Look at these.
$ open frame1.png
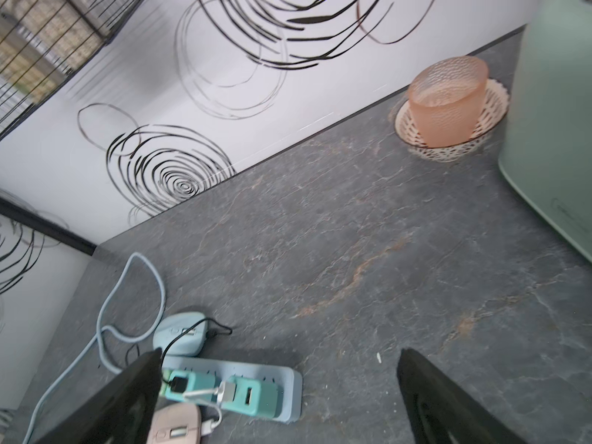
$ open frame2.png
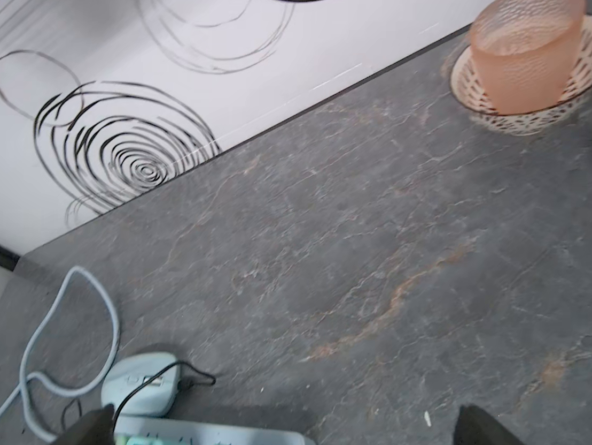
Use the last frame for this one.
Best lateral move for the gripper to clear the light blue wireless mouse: right.
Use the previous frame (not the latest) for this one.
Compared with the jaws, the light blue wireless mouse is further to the left in the image.
